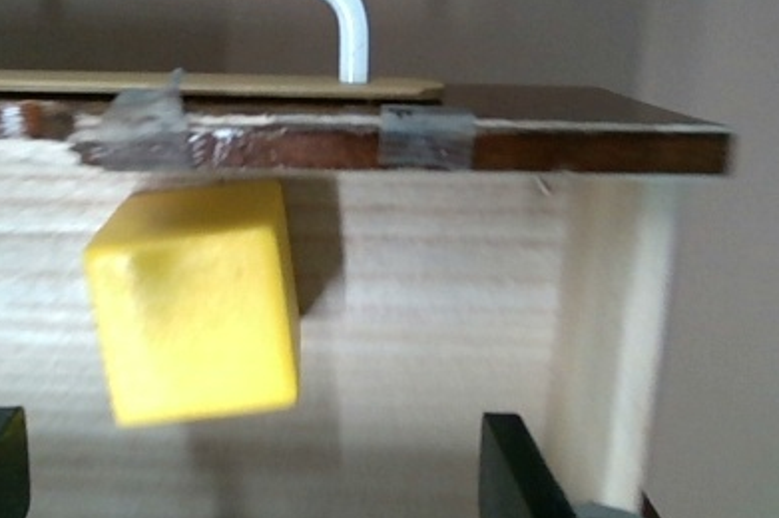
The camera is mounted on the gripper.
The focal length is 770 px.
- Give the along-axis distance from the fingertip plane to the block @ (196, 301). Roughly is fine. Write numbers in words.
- Thirty-two millimetres.
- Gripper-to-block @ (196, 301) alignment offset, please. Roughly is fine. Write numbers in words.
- Eighteen millimetres to the left, eighteen millimetres up.
